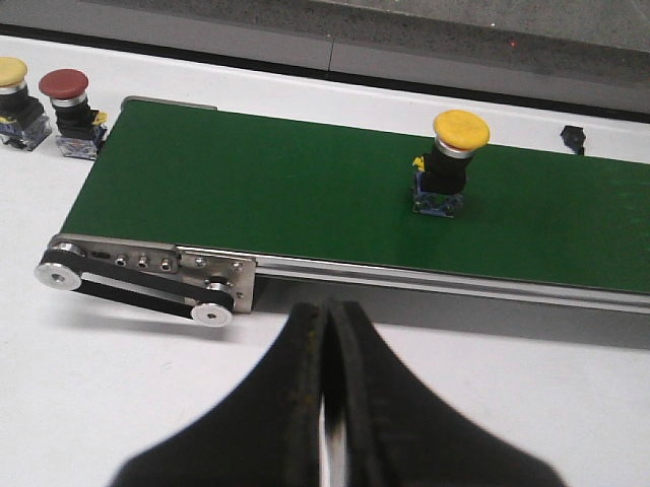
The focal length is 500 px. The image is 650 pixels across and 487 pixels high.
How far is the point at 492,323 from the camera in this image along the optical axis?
1.325 feet

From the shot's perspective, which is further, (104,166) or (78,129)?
(78,129)

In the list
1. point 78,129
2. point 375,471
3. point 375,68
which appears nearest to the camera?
point 375,471

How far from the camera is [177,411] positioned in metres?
0.325

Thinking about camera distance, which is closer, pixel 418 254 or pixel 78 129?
pixel 418 254

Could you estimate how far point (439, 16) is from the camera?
541mm

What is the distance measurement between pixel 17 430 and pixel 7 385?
3.3 centimetres

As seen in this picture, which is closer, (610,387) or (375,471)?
(375,471)

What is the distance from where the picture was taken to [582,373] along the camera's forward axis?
38.4cm

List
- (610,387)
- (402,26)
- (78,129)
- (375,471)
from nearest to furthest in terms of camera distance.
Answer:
(375,471)
(610,387)
(78,129)
(402,26)

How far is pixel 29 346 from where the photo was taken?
1.118ft

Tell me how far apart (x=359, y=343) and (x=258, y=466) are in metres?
0.040

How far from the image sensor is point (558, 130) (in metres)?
0.597

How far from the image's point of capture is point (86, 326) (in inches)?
14.03

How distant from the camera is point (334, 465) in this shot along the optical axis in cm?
8.8

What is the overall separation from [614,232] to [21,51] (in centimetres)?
62.4

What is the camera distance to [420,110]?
58.9cm

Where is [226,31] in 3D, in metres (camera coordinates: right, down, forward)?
(-0.113, -0.215, 0.570)

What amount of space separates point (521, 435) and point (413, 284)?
12.7cm

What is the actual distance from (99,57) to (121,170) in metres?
0.280

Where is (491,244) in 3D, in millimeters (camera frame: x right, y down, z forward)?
(121, 17, 365)

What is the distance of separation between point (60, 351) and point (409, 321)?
9.96 inches

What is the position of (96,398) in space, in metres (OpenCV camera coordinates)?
(-0.148, 0.114, 0.324)
